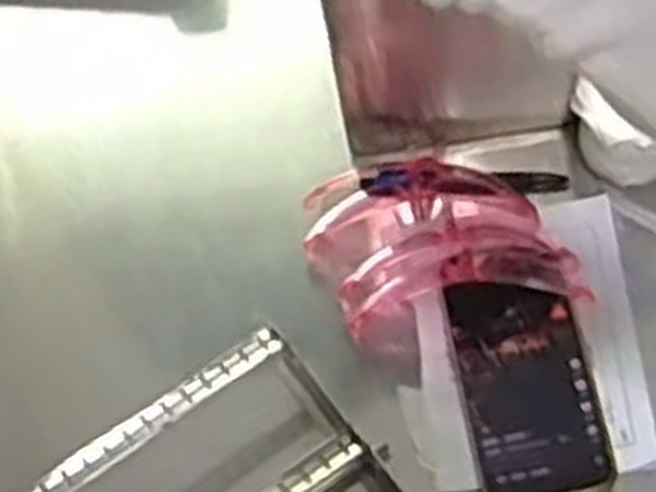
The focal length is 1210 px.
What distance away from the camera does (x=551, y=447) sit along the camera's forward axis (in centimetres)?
64.6

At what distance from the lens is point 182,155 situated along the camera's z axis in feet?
2.606

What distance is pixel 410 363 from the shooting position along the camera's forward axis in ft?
2.333

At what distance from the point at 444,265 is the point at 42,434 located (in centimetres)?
25.2

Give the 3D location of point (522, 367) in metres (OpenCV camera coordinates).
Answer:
(0.110, 0.069, 0.673)

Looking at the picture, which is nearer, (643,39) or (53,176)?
(643,39)

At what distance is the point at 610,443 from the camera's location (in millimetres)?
649

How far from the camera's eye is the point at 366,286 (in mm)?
719

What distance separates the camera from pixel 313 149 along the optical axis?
0.801 meters

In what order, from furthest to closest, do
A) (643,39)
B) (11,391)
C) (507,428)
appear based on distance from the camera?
(11,391)
(507,428)
(643,39)

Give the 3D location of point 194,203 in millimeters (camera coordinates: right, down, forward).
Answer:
(-82, -25, 771)

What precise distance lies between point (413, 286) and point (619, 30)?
0.496 metres

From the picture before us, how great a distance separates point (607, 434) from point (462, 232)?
0.145 m

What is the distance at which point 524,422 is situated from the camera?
2.151 ft

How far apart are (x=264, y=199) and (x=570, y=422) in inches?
9.79

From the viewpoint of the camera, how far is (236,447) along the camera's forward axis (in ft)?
2.413

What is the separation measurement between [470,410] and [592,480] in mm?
78

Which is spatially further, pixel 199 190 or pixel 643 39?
pixel 199 190

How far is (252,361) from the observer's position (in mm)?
652

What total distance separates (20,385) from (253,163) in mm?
202

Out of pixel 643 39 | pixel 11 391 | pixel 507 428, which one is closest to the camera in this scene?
pixel 643 39

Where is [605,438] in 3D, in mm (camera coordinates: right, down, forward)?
(153, 106, 649)
